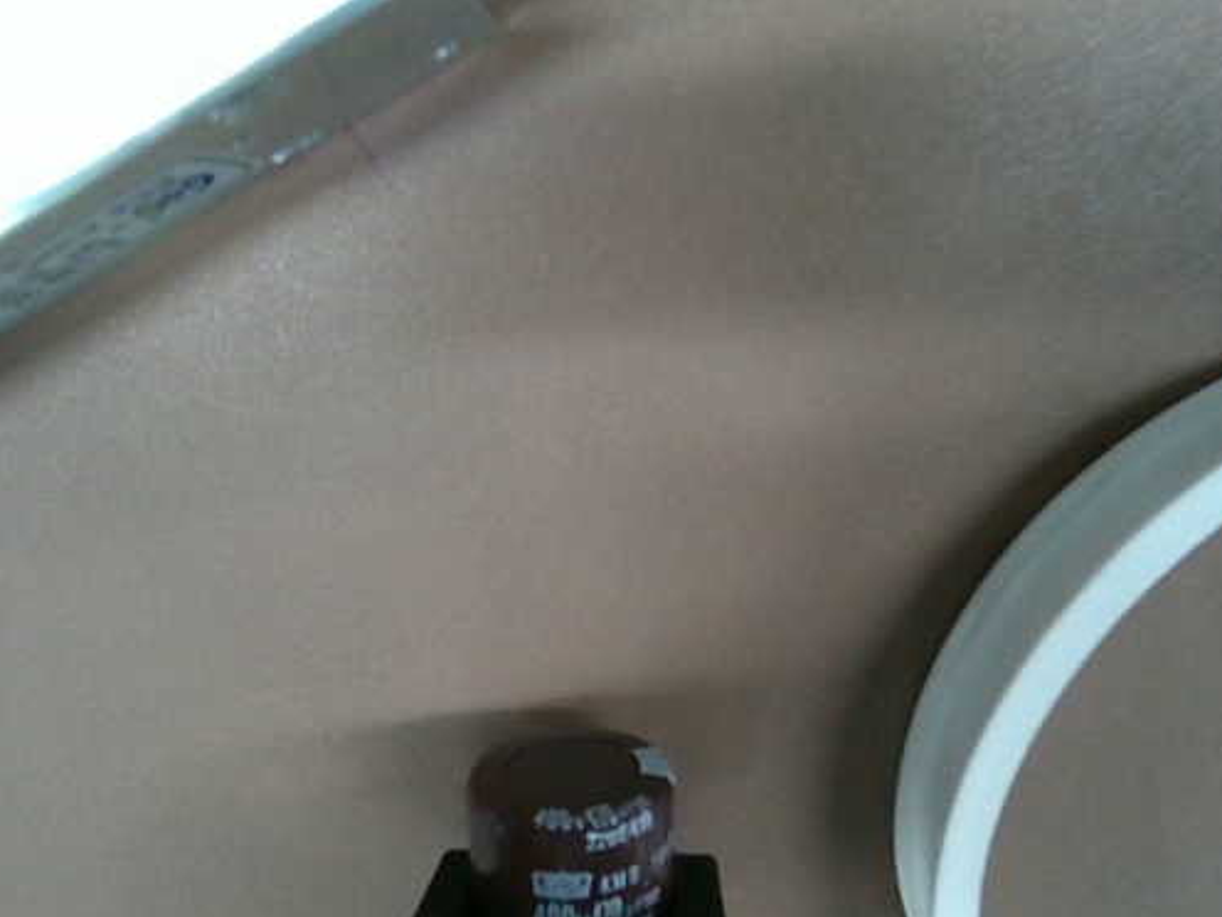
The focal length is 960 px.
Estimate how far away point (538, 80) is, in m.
0.127
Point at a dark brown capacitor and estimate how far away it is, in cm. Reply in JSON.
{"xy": [567, 891], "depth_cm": 12.8}
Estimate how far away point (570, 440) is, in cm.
14.5
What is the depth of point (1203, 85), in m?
0.126
